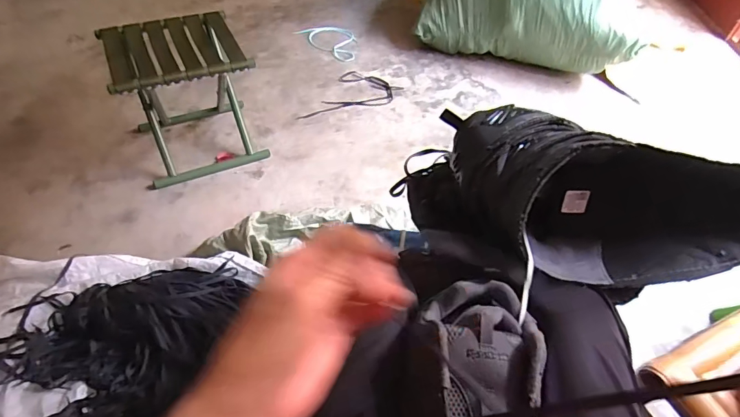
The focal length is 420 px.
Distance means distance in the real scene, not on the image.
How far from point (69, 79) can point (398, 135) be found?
3.717ft

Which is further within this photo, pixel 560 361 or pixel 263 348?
pixel 560 361

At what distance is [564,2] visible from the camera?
4.347ft

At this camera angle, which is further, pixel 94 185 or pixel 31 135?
pixel 31 135

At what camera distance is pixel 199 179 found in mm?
1124

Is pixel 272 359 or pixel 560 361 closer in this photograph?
pixel 272 359

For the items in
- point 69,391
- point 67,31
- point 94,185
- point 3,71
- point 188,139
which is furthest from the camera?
point 67,31

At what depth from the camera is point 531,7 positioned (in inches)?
54.27

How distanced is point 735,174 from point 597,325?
192mm

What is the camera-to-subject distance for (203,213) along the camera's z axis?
105.0cm

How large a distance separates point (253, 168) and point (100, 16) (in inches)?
47.05

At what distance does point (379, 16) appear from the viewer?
1.773 m

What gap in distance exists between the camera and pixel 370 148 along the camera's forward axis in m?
1.277

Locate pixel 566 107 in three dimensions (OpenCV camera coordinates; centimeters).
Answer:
(70.4, -36.4, 149.5)

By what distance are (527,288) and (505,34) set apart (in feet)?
4.313

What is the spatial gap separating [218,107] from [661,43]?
6.184ft

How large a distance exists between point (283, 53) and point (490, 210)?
1.319 metres

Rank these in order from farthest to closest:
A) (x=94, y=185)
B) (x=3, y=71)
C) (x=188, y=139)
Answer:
(x=3, y=71) > (x=188, y=139) > (x=94, y=185)

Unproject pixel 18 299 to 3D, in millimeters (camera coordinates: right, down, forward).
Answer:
(-712, 185, 845)

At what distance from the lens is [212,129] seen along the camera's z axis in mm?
1238

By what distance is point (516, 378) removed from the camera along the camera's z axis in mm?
339

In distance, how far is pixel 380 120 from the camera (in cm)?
134.5

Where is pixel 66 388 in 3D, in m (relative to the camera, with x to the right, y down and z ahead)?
(-0.516, 0.306, 0.709)
